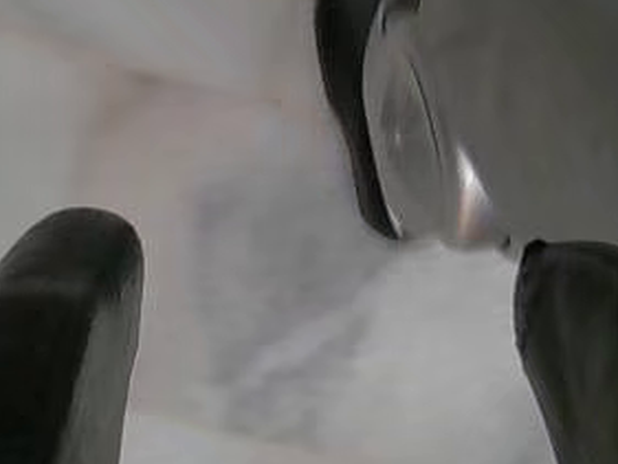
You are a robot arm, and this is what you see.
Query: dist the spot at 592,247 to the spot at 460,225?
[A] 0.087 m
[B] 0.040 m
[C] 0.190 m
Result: [C] 0.190 m
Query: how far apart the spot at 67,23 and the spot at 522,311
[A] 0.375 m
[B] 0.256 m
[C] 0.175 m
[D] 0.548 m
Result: [D] 0.548 m
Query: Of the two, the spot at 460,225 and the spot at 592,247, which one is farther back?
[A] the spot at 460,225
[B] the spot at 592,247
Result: [A] the spot at 460,225
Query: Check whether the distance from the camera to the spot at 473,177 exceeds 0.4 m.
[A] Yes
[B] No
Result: [B] No
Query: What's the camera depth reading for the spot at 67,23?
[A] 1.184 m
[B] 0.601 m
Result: [B] 0.601 m
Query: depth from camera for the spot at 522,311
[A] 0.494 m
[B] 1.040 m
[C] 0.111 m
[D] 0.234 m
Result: [C] 0.111 m
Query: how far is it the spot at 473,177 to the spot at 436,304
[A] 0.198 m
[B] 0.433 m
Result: [B] 0.433 m
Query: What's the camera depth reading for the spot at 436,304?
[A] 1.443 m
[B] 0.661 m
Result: [B] 0.661 m
